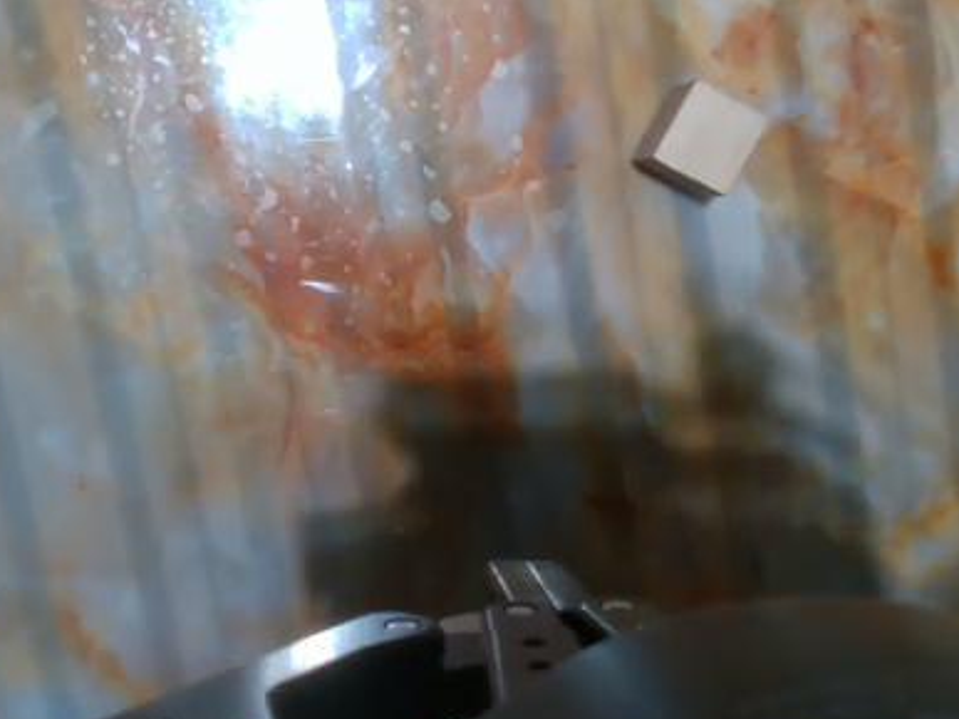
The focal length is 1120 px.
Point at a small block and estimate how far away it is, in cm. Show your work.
Location: (707, 127)
Opposite edges: (674, 188), (725, 94)
Apparent span = sqrt((725 - 674)^2 + (188 - 94)^2) = 107 px
True span: about 3.6 cm
Distance = focal length * true span / apparent span = 1120 * 3.6 / 107 = 37.7 cm
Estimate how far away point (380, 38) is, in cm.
41.2
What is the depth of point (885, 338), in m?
0.428
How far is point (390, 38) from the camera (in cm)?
41.2
